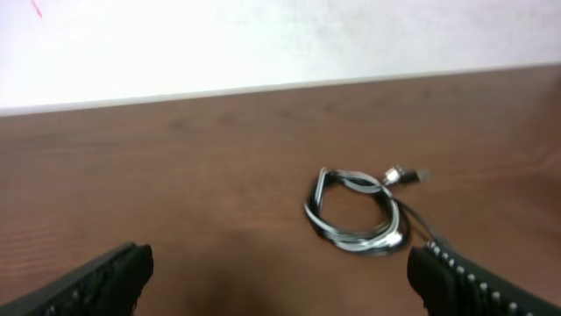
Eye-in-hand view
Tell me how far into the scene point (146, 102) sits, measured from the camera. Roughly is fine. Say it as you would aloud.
fifty-five centimetres
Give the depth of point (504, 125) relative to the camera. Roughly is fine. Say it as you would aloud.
fifty-five centimetres
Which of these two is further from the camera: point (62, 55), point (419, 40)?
point (419, 40)
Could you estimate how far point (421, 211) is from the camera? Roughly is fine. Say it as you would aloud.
thirty-eight centimetres
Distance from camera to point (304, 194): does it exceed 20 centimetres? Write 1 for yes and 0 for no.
1
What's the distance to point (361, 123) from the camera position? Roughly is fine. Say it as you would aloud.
fifty-three centimetres
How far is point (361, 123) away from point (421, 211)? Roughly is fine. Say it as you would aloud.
twenty-one centimetres
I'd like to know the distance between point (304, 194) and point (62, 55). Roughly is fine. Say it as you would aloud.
forty-six centimetres
